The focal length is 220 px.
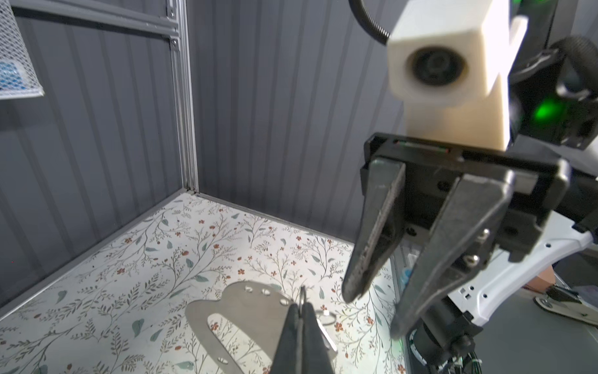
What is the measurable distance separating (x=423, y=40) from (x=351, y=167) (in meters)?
0.59

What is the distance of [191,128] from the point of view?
0.73 meters

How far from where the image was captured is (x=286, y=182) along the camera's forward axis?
729mm

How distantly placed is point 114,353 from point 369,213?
483 millimetres

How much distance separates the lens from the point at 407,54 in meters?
0.08

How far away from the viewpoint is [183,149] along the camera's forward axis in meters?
0.75

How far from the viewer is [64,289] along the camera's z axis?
42.9 centimetres

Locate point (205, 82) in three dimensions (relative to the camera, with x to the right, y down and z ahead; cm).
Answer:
(-27.8, -29.2, 66.0)

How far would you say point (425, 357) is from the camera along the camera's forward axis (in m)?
0.41

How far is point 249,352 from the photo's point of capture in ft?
1.29

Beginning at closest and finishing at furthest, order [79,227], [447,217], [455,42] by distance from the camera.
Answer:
[455,42] → [447,217] → [79,227]

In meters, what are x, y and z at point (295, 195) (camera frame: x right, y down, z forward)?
(-0.012, 0.029, 0.742)

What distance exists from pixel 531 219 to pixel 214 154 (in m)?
0.77

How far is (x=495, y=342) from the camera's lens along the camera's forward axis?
0.49 m

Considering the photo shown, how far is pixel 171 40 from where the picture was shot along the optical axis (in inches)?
23.88

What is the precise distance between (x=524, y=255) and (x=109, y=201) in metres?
0.74

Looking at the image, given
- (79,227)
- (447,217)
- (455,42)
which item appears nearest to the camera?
(455,42)

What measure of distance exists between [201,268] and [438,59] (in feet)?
1.88

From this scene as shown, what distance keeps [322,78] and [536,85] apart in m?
0.46

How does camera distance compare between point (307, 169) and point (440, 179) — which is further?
point (307, 169)

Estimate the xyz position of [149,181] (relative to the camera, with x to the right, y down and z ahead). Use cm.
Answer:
(-44.7, -1.6, 66.0)

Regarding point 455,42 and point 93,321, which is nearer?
point 455,42
